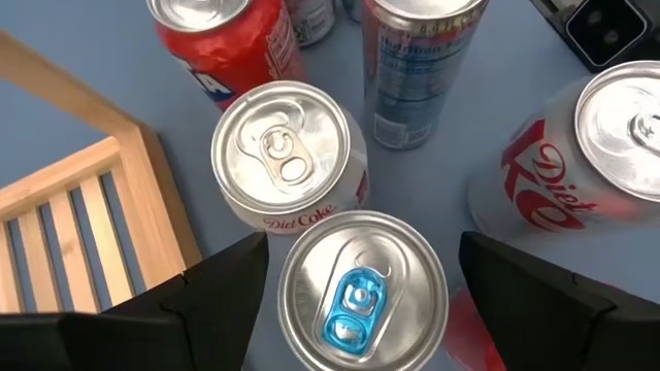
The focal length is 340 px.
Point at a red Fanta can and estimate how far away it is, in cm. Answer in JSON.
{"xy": [223, 41], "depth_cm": 15.3}
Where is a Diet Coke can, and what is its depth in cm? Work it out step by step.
Pixel: (291, 155)
Edge pixels: (220, 187), (355, 125)
Span in pixels = sqrt((355 - 220)^2 + (187 - 125)^2) = 149 px
Actual span ≈ 5.7 cm
Depth = focal length * actual span / span in pixels = 340 * 5.7 / 149 = 13.0 cm
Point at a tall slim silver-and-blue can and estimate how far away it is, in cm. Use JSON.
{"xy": [419, 67], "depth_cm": 15.0}
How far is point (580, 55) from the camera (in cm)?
24.8
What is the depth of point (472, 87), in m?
0.256
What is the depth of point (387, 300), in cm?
9.9
